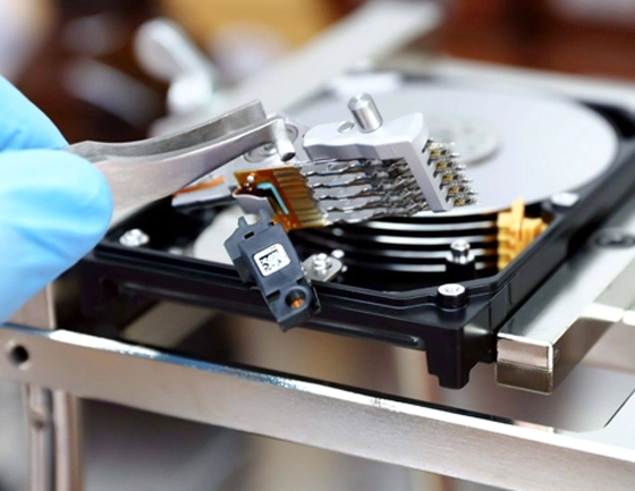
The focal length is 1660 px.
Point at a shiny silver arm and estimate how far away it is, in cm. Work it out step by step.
Pixel: (181, 153)
Opposite edges: (104, 174), (286, 128)
Apparent span = √((286 − 104)² + (174 − 128)²) = 188 px
Real span ≈ 4.1 cm
Distance from the camera = focal length × real span ÷ apparent span = 1660 × 4.1 ÷ 188 = 36.2 cm
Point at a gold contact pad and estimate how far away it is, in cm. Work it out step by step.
Pixel: (284, 195)
Opposite edges: (236, 171), (328, 223)
Apparent span = √((328 − 236)² + (223 − 171)²) = 106 px
Real span ≈ 2.4 cm
Distance from the camera = focal length × real span ÷ apparent span = 1660 × 2.4 ÷ 106 = 37.6 cm
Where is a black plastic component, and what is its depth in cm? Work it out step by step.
Pixel: (273, 270)
Opposite edges: (240, 218), (305, 321)
Apparent span = √((305 − 240)² + (321 − 218)²) = 122 px
Real span ≈ 2.6 cm
Distance from the camera = focal length × real span ÷ apparent span = 1660 × 2.6 ÷ 122 = 35.4 cm
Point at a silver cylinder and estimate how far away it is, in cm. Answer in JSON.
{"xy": [365, 112], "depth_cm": 35.6}
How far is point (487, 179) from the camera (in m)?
0.422
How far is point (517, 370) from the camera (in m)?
0.362
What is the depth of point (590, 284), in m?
0.388
